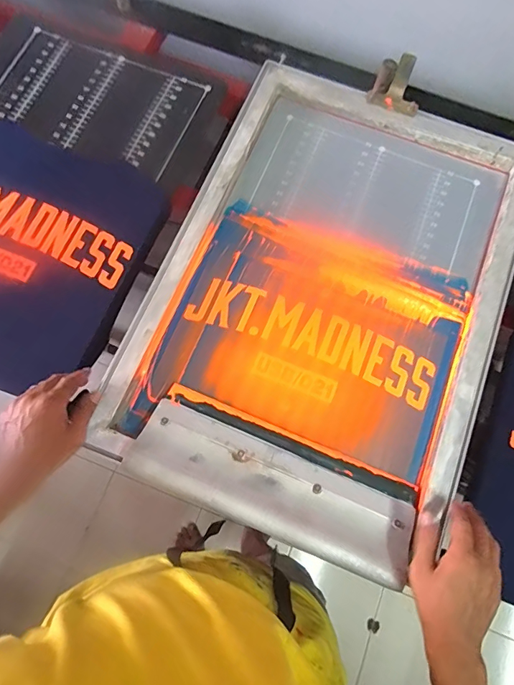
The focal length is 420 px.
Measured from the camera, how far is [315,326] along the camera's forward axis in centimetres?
59.3

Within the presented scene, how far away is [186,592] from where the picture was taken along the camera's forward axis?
1.232ft

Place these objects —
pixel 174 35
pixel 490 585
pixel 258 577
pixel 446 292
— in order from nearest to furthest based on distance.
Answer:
pixel 490 585, pixel 258 577, pixel 446 292, pixel 174 35

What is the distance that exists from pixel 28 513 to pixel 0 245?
93.1cm

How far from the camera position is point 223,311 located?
60.2cm

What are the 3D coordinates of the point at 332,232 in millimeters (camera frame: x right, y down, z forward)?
(115, -164, 639)

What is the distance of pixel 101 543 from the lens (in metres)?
1.211

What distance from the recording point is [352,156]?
678 millimetres

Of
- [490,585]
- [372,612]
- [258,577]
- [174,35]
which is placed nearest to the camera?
[490,585]

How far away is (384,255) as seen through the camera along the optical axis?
62.4cm

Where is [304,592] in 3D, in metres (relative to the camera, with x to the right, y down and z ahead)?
(0.062, 0.327, 0.530)

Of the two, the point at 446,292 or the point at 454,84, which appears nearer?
the point at 446,292

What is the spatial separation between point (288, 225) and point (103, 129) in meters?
0.342

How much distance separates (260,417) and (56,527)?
998mm

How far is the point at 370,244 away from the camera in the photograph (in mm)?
631

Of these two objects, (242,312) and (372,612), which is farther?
(372,612)

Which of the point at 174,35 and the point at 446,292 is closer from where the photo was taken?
the point at 446,292

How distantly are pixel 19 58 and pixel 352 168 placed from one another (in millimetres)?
583

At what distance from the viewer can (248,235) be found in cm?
63.7

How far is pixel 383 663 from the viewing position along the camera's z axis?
1.117m

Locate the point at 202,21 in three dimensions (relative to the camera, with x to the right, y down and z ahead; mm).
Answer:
(-96, -572, 774)

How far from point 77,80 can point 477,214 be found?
0.676 metres

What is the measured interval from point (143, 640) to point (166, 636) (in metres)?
0.021
